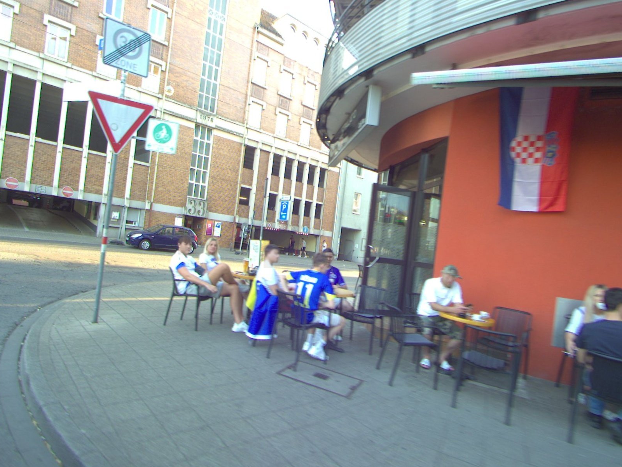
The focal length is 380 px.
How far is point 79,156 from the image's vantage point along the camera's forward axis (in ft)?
72.2

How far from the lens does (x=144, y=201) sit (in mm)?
24613

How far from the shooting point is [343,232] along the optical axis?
133 ft

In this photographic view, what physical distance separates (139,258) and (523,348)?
13.4 m

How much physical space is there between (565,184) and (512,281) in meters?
1.34

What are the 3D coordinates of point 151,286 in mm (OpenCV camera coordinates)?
(-3705, 1180, 8676)

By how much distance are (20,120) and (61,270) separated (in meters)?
27.9

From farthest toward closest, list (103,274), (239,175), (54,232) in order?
1. (239,175)
2. (54,232)
3. (103,274)

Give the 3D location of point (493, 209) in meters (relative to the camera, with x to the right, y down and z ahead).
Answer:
(2.57, -0.33, 5.58)

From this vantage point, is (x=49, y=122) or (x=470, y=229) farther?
(x=49, y=122)

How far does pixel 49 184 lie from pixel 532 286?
24028 millimetres

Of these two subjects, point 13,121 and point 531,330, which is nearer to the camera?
point 531,330

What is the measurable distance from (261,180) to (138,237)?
40.4 ft

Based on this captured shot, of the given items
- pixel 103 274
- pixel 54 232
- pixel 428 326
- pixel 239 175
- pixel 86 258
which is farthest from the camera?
pixel 239 175

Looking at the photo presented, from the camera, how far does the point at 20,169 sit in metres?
20.2

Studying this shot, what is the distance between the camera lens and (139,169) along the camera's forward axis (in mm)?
24347

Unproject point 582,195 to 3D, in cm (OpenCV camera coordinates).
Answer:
(339, -46, 501)

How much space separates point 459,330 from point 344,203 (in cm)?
3236

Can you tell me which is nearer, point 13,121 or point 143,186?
point 143,186

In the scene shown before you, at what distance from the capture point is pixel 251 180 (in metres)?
30.1

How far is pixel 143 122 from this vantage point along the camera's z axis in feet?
16.8

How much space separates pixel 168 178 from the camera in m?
25.5

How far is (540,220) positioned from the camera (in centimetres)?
518
